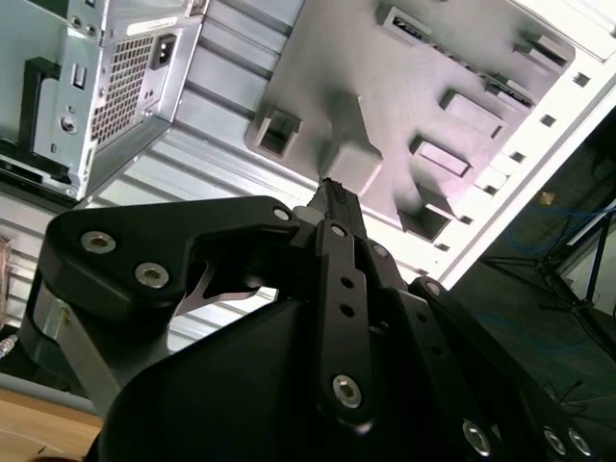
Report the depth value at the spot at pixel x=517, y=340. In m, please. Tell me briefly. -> Approximately 1.653 metres.
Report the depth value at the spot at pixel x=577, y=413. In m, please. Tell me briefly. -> Approximately 1.944 metres.
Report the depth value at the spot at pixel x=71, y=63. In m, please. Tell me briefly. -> Approximately 0.175 metres.
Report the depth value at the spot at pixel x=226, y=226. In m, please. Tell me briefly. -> Approximately 0.101 metres.
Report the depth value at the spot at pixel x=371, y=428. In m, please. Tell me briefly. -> Approximately 0.063 metres.
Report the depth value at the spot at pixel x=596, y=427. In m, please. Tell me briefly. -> Approximately 2.006 metres.
